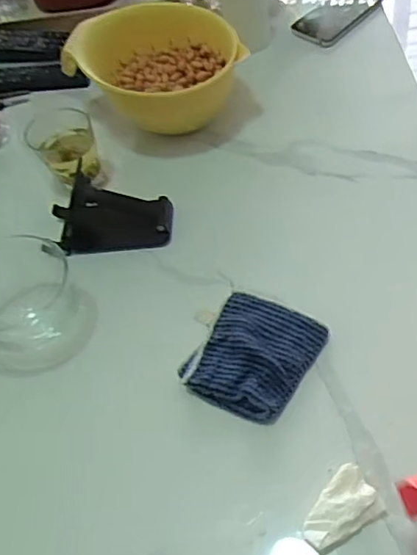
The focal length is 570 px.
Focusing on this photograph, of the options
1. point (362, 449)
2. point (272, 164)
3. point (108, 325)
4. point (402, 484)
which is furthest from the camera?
point (272, 164)

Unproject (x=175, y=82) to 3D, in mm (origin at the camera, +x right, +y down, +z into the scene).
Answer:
(-33, -246, 758)

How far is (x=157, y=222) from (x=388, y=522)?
15.43 inches

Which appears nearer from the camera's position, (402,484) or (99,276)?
(402,484)

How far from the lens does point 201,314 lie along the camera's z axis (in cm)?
58.9

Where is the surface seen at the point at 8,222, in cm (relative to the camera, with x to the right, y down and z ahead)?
(-24.3, -6.6, 80.0)

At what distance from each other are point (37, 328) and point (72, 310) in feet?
0.122

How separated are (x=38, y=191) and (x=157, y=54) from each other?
0.244 meters

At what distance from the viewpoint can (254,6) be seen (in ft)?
2.859

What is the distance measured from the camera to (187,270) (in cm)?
63.2

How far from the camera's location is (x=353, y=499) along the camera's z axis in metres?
0.432

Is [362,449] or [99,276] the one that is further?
[99,276]

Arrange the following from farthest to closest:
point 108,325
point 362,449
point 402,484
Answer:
point 108,325 > point 362,449 > point 402,484

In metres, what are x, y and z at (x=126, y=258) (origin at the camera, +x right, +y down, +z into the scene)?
(-0.082, -0.019, 0.662)

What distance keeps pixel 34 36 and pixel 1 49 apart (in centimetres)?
5.2

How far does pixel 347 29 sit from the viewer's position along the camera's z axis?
84.2 centimetres

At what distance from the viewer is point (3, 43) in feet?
3.068

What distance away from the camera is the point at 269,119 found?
2.533 feet

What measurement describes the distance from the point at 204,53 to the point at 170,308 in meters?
0.367

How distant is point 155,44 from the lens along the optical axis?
0.788 metres

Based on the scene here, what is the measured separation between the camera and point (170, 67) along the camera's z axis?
0.766 metres

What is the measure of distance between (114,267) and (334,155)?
0.291 metres
